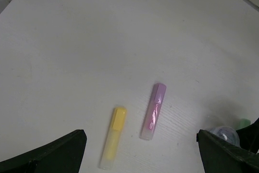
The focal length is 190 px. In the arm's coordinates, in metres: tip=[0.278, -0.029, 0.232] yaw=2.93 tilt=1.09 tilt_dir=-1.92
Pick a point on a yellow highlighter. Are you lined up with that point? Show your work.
Yellow highlighter: at (114, 136)
Spot straight below the gripper: (117, 141)
Gap right in the image ≈ -0.007 m
Gap up in the image ≈ 0.009 m
Image right, in the arm's axes = (cos(yaw), sin(yaw)) = (cos(2.93), sin(2.93)) = (-0.978, 0.210)
Image up, in the arm's axes = (-sin(yaw), cos(yaw)) = (-0.210, -0.978)
Move = gap right × image right + gap up × image up = -0.007 × (-0.978, 0.210) + 0.009 × (-0.210, -0.978) = (0.005, -0.010) m
New position = tip + move = (0.278, -0.029) + (0.005, -0.010) = (0.283, -0.039) m
Length of the move = √(0.005² + (-0.010)²) = 0.011 m
Lined up (within 0.02 m)? 0.011 < 0.02, so yes
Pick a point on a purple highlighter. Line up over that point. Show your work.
Purple highlighter: at (154, 111)
Spot straight below the gripper: (117, 141)
Gap right in the image ≈ 0.071 m
Gap up in the image ≈ 0.060 m
Image right, in the arm's axes = (cos(yaw), sin(yaw)) = (cos(2.93), sin(2.93)) = (-0.978, 0.210)
Image up, in the arm's axes = (-sin(yaw), cos(yaw)) = (-0.210, -0.978)
Move = gap right × image right + gap up × image up = 0.071 × (-0.978, 0.210) + 0.060 × (-0.210, -0.978) = (-0.082, -0.044) m
New position = tip + move = (0.278, -0.029) + (-0.082, -0.044) = (0.196, -0.073) m
Length of the move = √((-0.082)² + (-0.044)²) = 0.093 m
Already lined up (within 0.02 m)? 0.093 ≥ 0.02, so no
